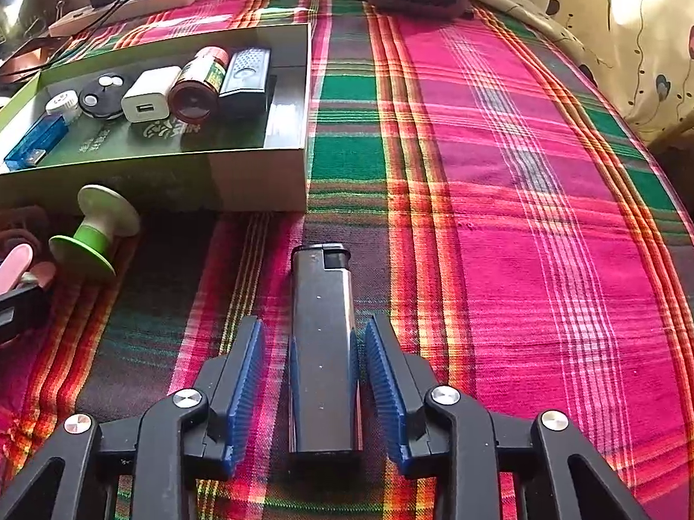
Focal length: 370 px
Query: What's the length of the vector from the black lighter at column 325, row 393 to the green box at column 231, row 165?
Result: 9.0 cm
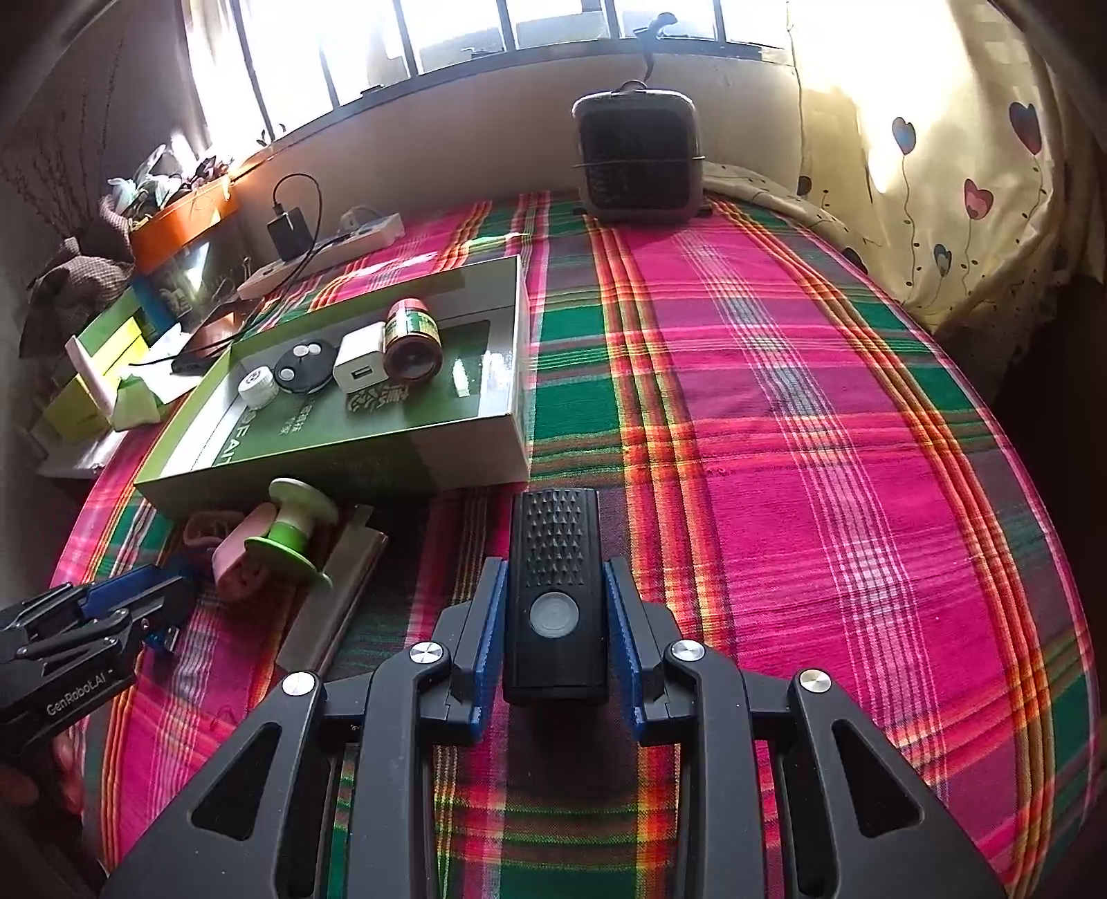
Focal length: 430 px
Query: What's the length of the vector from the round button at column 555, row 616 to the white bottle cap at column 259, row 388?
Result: 25.0 cm
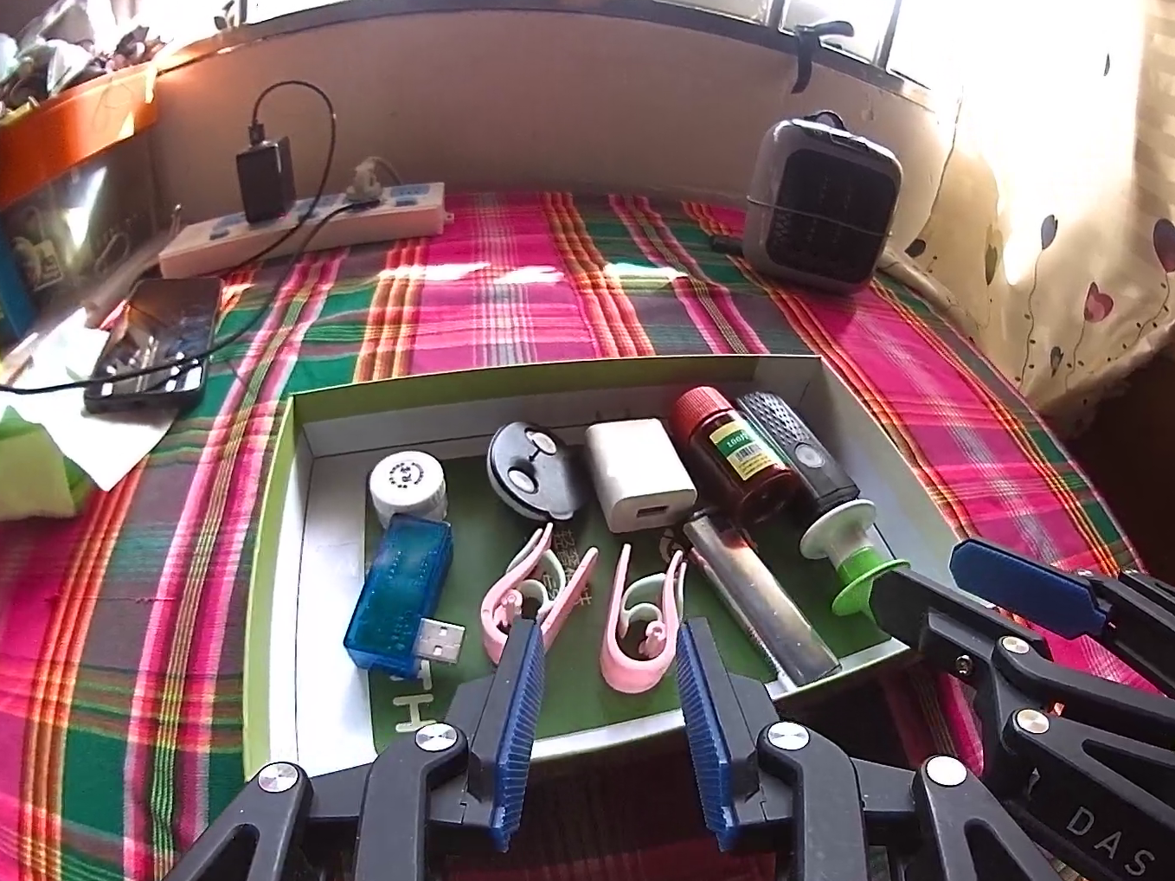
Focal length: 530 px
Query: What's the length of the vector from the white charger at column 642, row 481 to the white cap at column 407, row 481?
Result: 8.2 cm
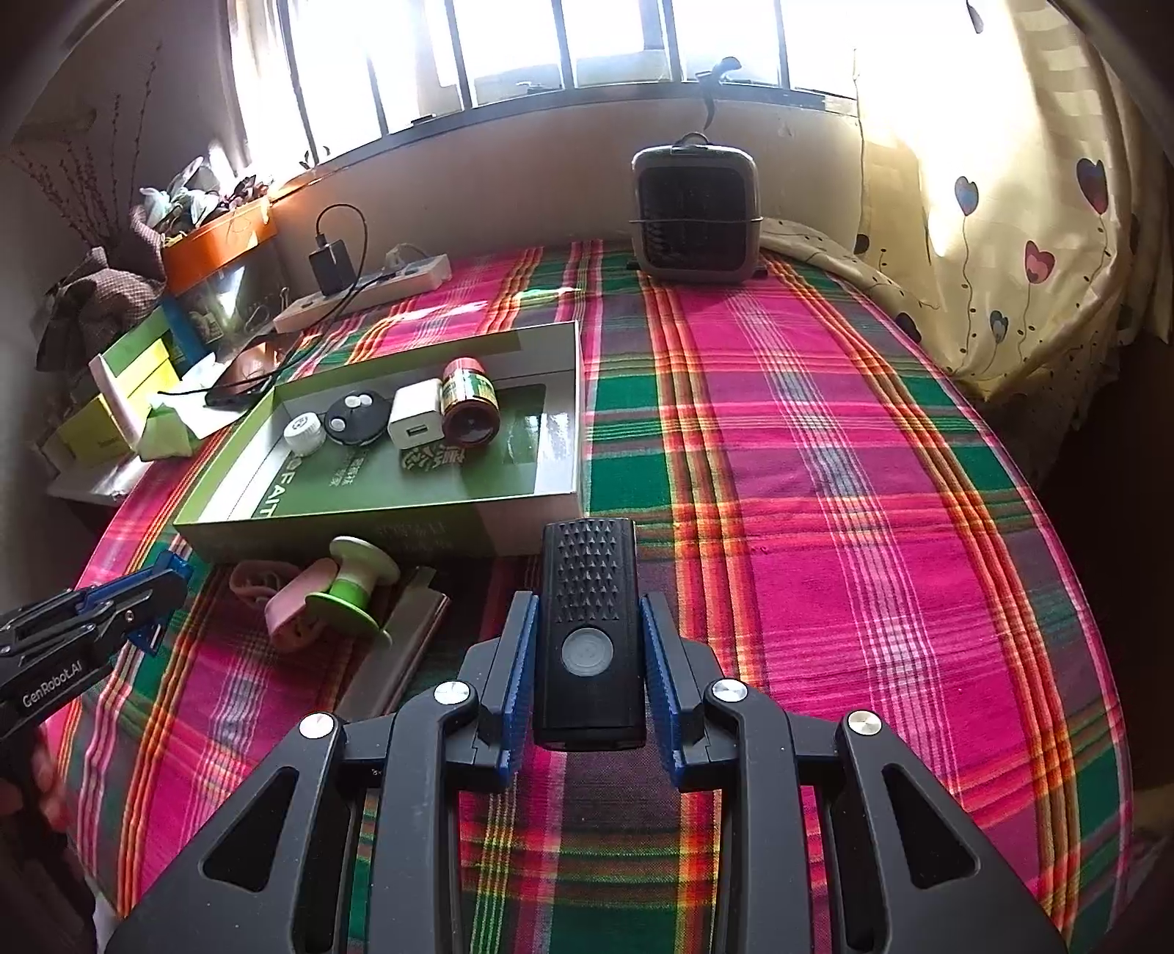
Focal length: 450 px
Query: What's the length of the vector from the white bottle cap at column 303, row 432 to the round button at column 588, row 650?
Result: 25.1 cm
